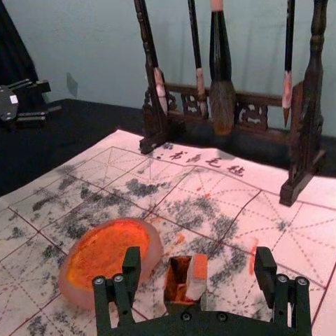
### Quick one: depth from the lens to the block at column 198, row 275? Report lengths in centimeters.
approximately 17 cm

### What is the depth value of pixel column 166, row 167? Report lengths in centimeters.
approximately 42 cm

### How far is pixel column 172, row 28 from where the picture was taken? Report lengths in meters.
approximately 0.51 m

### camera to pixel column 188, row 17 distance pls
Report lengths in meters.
approximately 0.48 m

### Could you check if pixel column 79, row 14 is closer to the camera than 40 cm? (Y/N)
N

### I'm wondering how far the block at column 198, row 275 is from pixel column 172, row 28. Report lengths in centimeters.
approximately 47 cm

